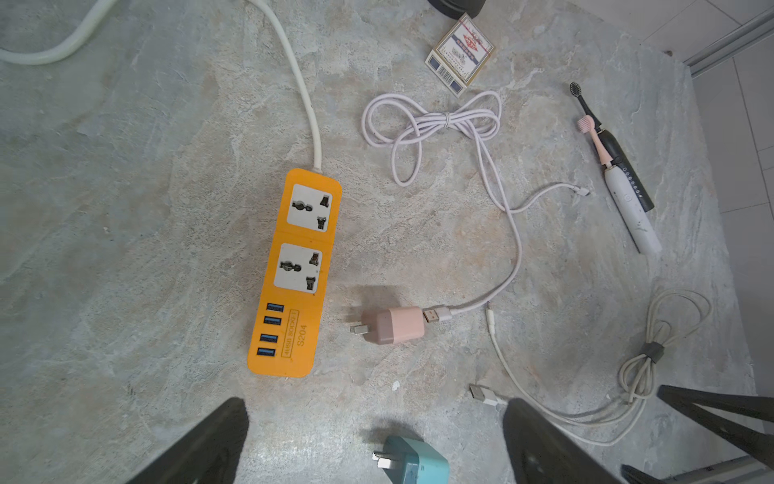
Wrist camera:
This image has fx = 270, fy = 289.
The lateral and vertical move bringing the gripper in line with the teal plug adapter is 1.1 inches right and 5.6 inches down.
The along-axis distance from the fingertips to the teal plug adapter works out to 2.2 inches.
